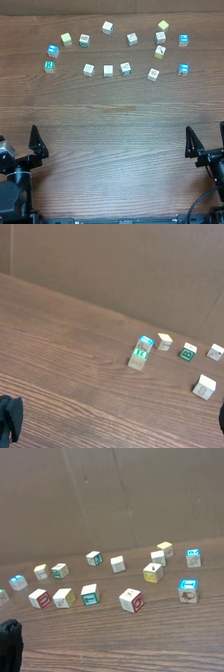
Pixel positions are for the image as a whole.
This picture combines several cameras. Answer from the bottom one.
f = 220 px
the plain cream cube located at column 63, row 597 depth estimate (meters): 0.44
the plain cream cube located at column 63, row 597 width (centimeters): 4
